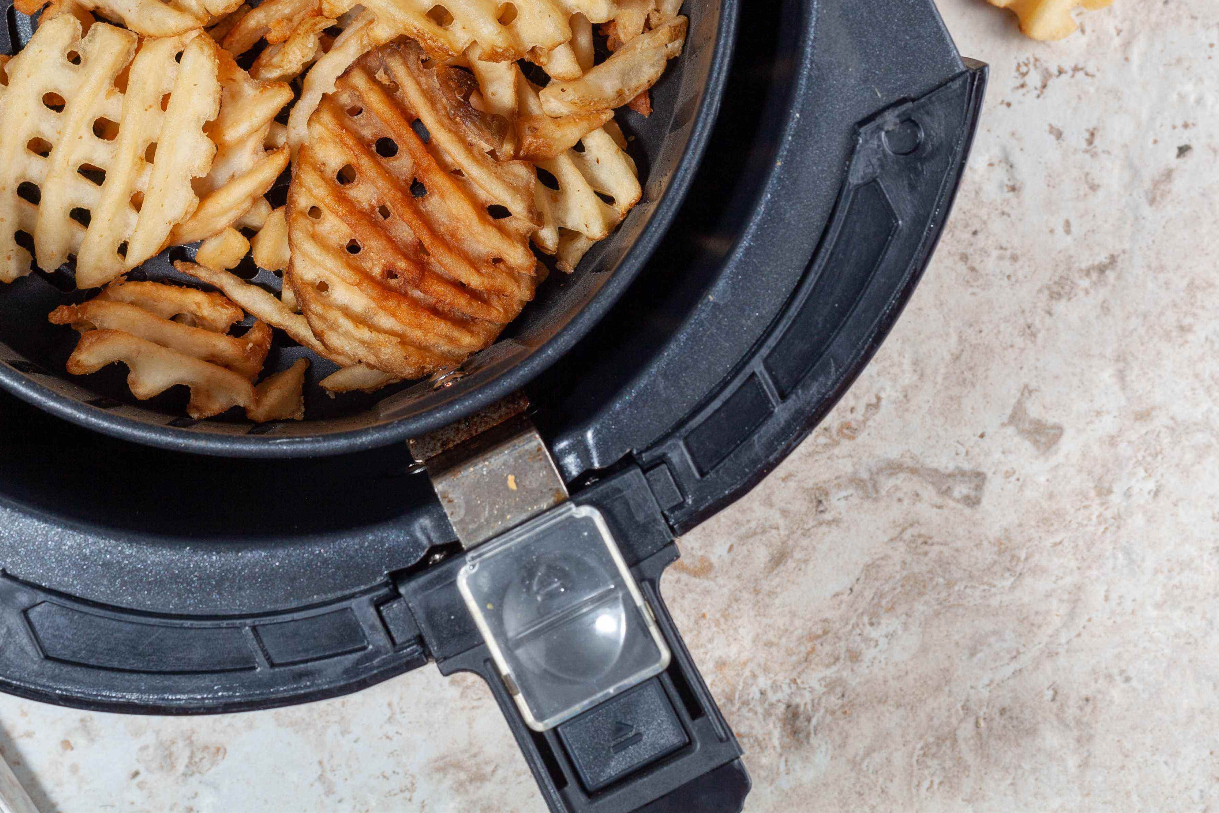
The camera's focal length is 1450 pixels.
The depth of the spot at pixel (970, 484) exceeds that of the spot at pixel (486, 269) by 3.4 in.
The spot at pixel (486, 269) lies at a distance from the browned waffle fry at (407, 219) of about 0.7 in.
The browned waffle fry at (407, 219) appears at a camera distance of 10.8 in.
